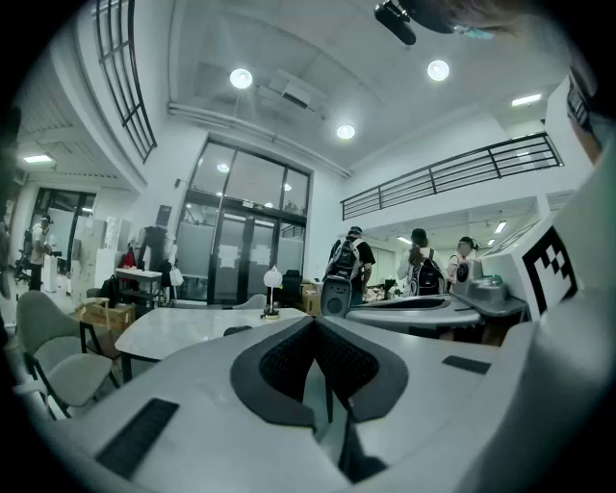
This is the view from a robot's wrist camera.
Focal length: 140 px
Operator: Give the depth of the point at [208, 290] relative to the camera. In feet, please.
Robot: Estimated at 9.7 ft.
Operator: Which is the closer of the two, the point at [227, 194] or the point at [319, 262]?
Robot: Should be the point at [227, 194].
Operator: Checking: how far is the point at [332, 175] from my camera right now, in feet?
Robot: I'd estimate 16.4 ft.
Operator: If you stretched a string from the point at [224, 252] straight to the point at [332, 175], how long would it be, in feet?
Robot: It comes to 14.3 ft.
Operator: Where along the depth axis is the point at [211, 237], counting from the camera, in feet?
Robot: It's about 10.3 ft away.
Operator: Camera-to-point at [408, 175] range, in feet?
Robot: It's 10.1 ft away.
